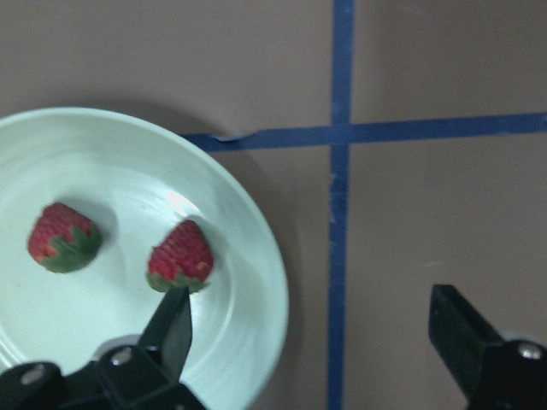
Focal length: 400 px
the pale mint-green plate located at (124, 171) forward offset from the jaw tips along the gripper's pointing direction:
5 cm
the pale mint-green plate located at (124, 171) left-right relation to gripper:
Left
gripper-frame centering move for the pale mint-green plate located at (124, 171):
Left 9 cm / up 5 cm
